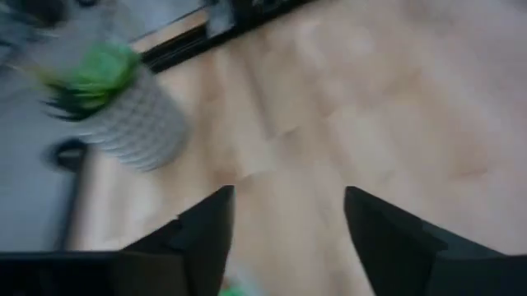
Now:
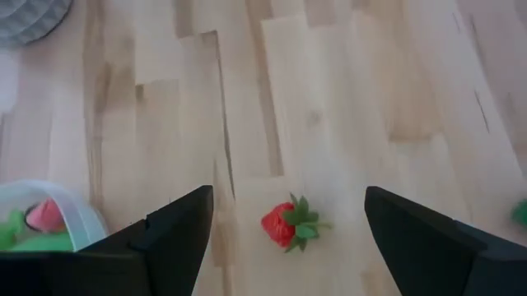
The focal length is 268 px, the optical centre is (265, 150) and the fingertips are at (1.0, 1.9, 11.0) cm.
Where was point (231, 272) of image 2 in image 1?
out of view
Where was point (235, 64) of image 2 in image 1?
[314, 150]
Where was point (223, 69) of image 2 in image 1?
[306, 155]
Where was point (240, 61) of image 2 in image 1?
[319, 147]
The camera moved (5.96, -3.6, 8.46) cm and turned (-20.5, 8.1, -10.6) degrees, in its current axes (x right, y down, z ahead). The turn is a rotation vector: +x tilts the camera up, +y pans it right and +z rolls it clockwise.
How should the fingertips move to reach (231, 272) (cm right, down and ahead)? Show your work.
Match in image 1: out of view, so can't triangulate
Depth by eye: about 22.1 cm
Right of the camera = (x - centre x) * depth / focal length = (231 - 265) * 22.1 / 268 = -2.8 cm
Down from the camera = (y - centre y) * depth / focal length = (272 - 150) * 22.1 / 268 = 10.1 cm
From the fingertips = (right, down, depth) - fingertips = (-2.8, 10.1, 22.1) - (1.0, 1.9, 11.0) = (-3.8, 8.2, 11.1) cm
Between the fingers? no
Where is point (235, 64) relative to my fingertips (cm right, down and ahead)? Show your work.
Match in image 1: (314, 150)
Lens distortion: small
Without the rotation = (314, 150) rotated by (20.5, -8.1, 10.6) degrees = (286, 57)
Shift in x = 286 - 235 = 51 px
Pixels from centre = 286 - 265 = 21 px
Depth = (focal length * move right - pixels from centre * move ahead) / shift = (268 * 5.96 - 21 * 8.46) / 51 = (1597.28 - 177.66) / 51 = 1419.62 / 51 = 27.8 cm
Right of the camera = (x - centre x) * depth / focal length = (235 - 265) * 27.8 / 268 = -3.1 cm
Down from the camera = (y - centre y) * depth / focal length = (64 - 150) * 27.8 / 268 = -8.9 cm
From the fingertips = (right, down, depth) - fingertips = (-3.1, -8.9, 27.8) - (1.0, 1.9, 11.0) = (-4.1, -10.8, 16.8) cm
Between the fingers? no
